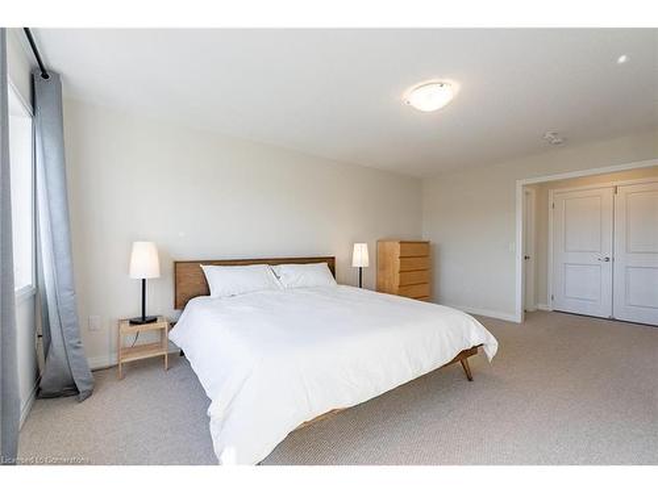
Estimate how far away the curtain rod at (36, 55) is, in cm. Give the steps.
Opposite edges: (26, 27), (47, 79)
Physical span ≈ 34.4 cm
Apparent span = √((47 - 26)² + (79 - 27)²) = 56 px
Focal length ≈ 300 px
Distance from the camera = focal length · physical span / apparent span = 300 · 34.4 / 56 = 184.3 cm
